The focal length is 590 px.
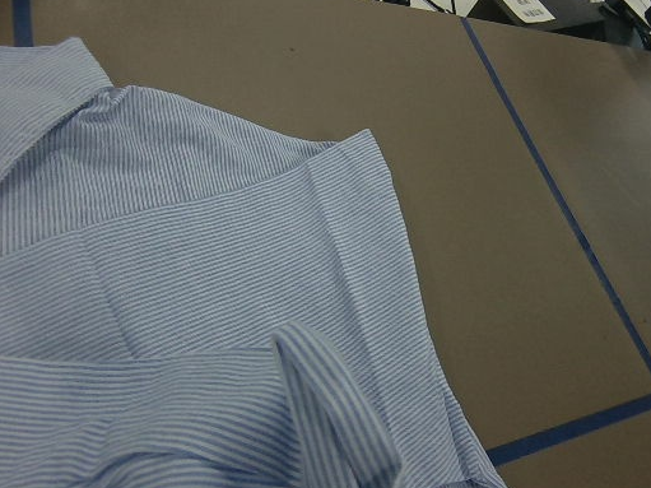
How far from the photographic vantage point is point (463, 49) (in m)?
0.564

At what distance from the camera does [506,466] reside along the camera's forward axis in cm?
33.9

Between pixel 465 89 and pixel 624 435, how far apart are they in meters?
0.309

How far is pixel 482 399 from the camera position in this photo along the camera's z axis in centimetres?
35.7

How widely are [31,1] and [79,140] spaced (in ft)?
0.369

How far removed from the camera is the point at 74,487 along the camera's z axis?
0.798 ft

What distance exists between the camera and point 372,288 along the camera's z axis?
35.1cm

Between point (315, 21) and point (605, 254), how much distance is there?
309 millimetres

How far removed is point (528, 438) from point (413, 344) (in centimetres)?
9.4

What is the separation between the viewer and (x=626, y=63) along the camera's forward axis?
2.323 feet

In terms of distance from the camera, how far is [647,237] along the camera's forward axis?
1.725 ft

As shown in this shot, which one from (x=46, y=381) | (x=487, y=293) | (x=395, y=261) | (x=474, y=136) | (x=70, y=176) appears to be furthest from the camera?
(x=474, y=136)

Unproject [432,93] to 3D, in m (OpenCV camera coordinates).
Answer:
(0.092, -0.129, 0.504)

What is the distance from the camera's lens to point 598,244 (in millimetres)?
490

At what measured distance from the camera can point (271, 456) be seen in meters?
0.251

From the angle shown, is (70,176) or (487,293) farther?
(487,293)

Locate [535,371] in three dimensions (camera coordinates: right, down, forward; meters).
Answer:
(0.138, 0.084, 0.386)

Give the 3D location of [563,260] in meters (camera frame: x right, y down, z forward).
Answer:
(0.186, 0.013, 0.458)

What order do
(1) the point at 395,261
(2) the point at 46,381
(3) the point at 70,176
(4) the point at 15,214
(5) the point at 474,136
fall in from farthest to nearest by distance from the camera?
(5) the point at 474,136 > (1) the point at 395,261 > (3) the point at 70,176 > (4) the point at 15,214 > (2) the point at 46,381

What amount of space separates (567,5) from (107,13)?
0.650 m

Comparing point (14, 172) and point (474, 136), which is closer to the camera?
point (14, 172)
